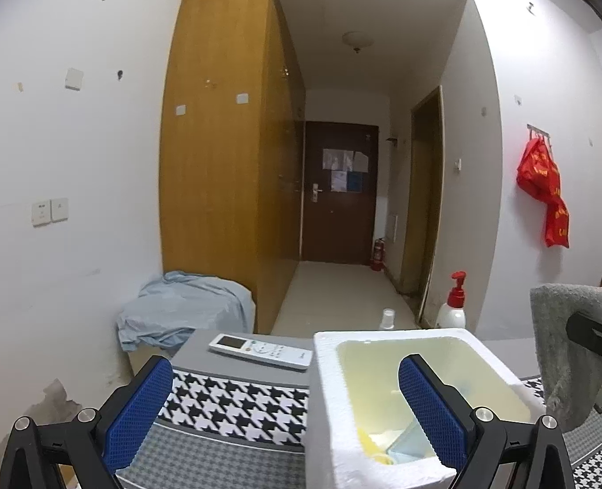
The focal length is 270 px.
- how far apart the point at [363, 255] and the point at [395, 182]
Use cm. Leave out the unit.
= 118
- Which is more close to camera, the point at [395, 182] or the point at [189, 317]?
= point at [189, 317]
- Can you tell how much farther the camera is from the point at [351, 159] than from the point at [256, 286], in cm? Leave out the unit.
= 221
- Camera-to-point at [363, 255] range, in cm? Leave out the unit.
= 388
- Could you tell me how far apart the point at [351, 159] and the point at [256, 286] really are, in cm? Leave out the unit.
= 279
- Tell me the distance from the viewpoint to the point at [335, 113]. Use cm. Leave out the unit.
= 354
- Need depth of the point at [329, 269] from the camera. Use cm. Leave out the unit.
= 359
